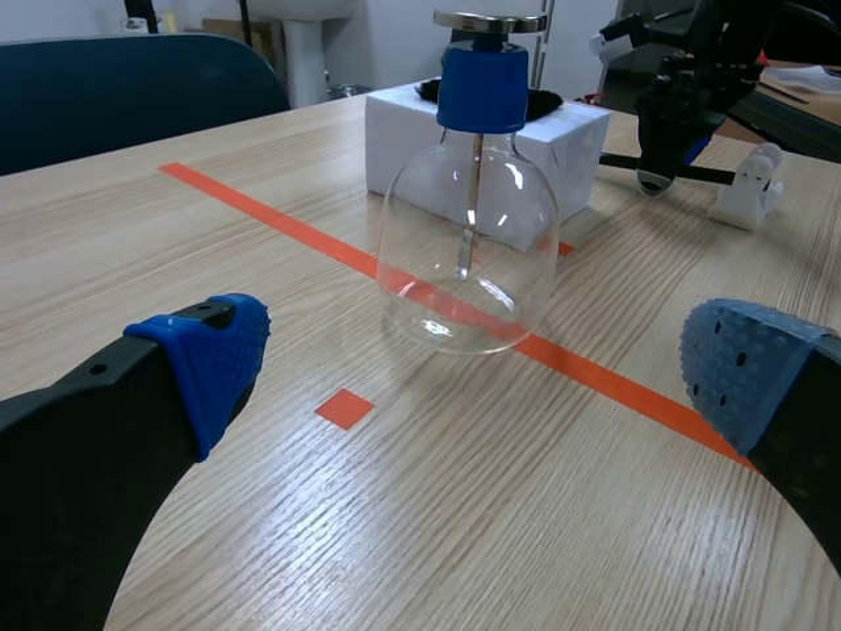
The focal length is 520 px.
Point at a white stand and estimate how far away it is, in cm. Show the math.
Location: (745, 203)
Edge pixels: (729, 222), (781, 151)
Size in pixels = √((781 - 729)² + (222 - 151)²) = 88 px
Physical size ≈ 7.3 cm
Distance from the camera = focal length · physical size / size in pixels = 520 · 7.3 / 88 = 43.1 cm
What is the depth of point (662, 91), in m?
0.391
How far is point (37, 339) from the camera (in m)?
0.261
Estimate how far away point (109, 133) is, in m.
0.518
